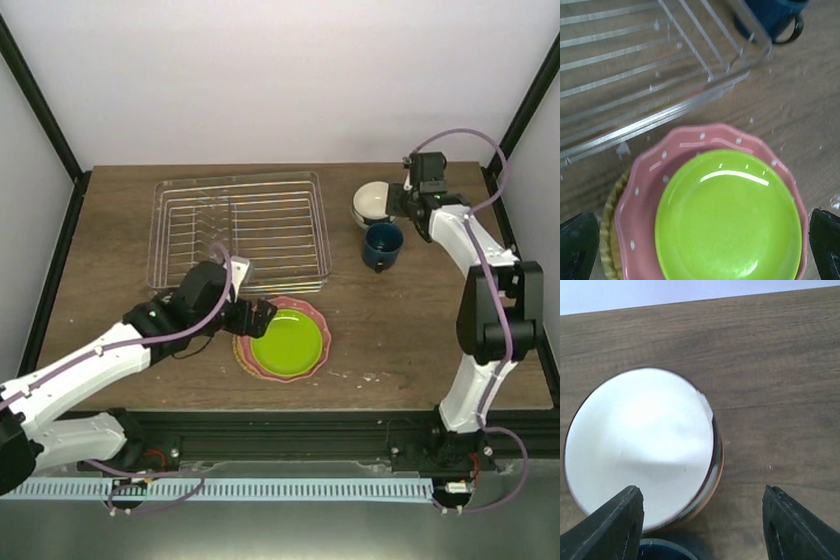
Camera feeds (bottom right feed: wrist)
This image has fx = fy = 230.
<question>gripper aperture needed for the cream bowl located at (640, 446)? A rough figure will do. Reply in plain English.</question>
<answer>The estimated width of the cream bowl located at (640, 446) is 113mm.</answer>
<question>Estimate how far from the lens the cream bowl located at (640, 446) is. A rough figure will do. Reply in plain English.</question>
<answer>Measured from the camera, the cream bowl located at (640, 446) is 168mm away.</answer>
